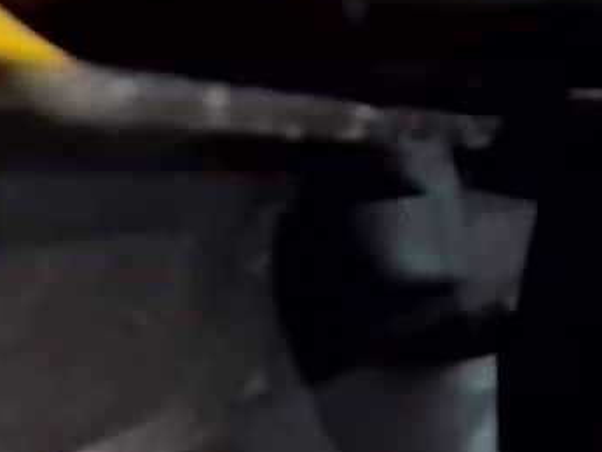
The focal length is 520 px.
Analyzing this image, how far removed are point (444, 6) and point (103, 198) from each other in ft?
0.152

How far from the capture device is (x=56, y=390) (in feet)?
0.230

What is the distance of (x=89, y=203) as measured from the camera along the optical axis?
0.070 metres

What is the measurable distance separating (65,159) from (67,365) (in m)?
0.024

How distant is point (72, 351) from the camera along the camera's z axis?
0.232 feet

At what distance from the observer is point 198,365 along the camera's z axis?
3.07 inches

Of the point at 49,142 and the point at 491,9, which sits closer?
the point at 491,9

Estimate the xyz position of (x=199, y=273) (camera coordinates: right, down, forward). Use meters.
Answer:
(-0.013, 0.007, 0.077)

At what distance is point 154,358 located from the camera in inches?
2.96

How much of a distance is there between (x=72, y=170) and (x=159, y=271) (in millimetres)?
16

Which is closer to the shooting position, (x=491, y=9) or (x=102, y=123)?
(x=491, y=9)

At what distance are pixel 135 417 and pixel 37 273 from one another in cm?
2.2

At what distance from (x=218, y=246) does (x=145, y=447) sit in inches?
1.08

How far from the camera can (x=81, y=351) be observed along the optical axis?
0.233 feet

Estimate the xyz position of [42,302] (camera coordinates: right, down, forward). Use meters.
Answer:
(-0.029, 0.009, 0.069)

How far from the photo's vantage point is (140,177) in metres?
0.072

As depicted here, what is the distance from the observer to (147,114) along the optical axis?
0.068m

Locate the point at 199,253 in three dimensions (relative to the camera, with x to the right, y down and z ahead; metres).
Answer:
(-0.013, 0.004, 0.077)

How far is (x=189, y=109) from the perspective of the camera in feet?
0.226
